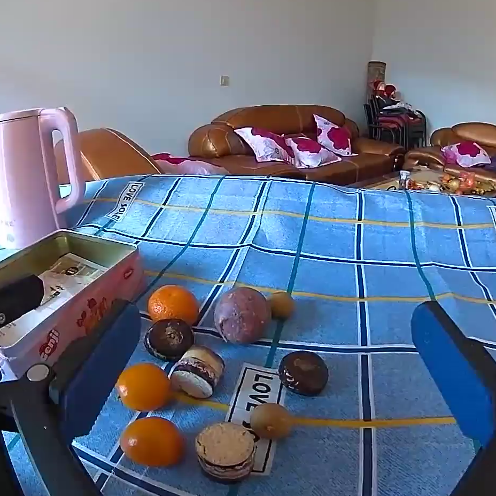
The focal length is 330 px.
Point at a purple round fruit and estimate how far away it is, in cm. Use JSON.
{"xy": [242, 311], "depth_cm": 25.2}
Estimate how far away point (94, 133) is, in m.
1.320
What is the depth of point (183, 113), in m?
2.615
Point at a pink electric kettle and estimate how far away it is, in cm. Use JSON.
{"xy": [29, 204], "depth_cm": 40.8}
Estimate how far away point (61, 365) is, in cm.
6.2
